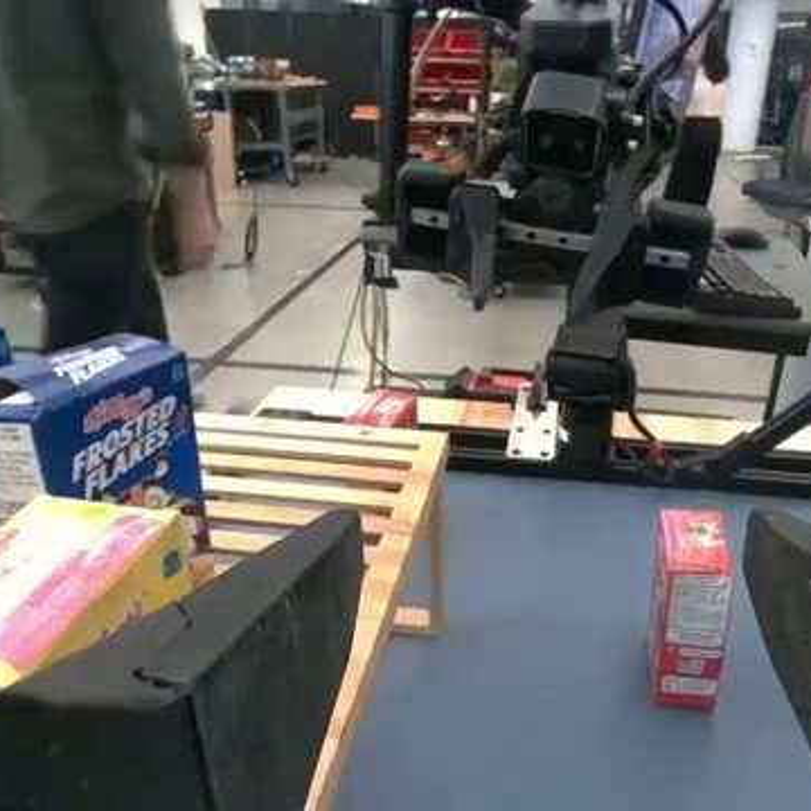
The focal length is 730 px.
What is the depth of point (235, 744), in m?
0.066
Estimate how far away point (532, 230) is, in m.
0.436
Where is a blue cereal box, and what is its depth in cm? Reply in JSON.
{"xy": [82, 415], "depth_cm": 26.1}
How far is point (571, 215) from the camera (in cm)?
42.7
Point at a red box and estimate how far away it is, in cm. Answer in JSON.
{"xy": [692, 562], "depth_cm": 45.3}
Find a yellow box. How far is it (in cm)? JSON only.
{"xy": [82, 564], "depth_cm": 16.9}
